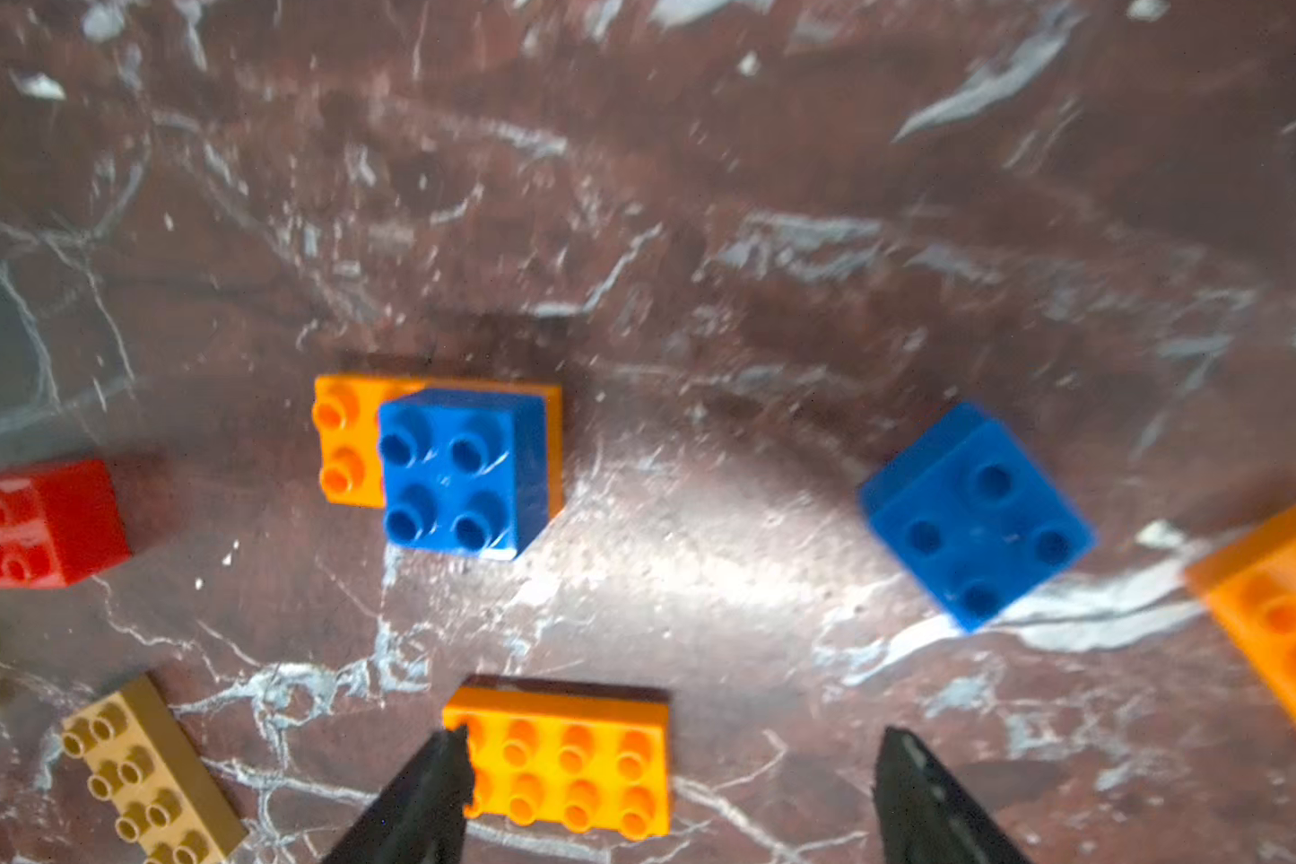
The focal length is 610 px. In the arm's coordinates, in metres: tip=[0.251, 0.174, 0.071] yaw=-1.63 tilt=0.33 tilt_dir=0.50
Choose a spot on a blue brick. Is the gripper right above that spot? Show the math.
Blue brick: at (972, 516)
Spot straight below the gripper: (716, 577)
Gap right in the picture ~ 0.053 m
Gap up in the picture ~ 0.027 m
Picture right, in the arm's axes = (cos(yaw), sin(yaw)) = (cos(-1.63), sin(-1.63)) = (-0.059, -0.998)
Picture up, in the arm's axes = (-sin(yaw), cos(yaw)) = (0.998, -0.059)
Move = gap right * picture right + gap up * picture up = 0.053 * (-0.059, -0.998) + 0.027 * (0.998, -0.059) = (0.024, -0.054) m
New position = tip + move = (0.251, 0.174) + (0.024, -0.054) = (0.275, 0.120) m
Length of the move = sqrt(0.024**2 + (-0.054)**2) = 0.059 m
Lined up (within 0.02 m)? 0.059 >= 0.02, so no
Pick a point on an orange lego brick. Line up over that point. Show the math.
Orange lego brick: at (571, 758)
Spot straight below the gripper: (716, 577)
Gap right in the picture ~ -0.037 m
Gap up in the picture ~ -0.049 m
Picture right, in the arm's axes = (cos(yaw), sin(yaw)) = (cos(-1.63), sin(-1.63)) = (-0.059, -0.998)
Picture up, in the arm's axes = (-sin(yaw), cos(yaw)) = (0.998, -0.059)
Move = gap right * picture right + gap up * picture up = -0.037 * (-0.059, -0.998) + (-0.049) * (0.998, -0.059) = (-0.047, 0.040) m
New position = tip + move = (0.251, 0.174) + (-0.047, 0.040) = (0.204, 0.214) m
Length of the move = sqrt((-0.047)**2 + 0.040**2) = 0.062 m
Lined up before the move (within 0.02 m)? 0.062 >= 0.02, so no
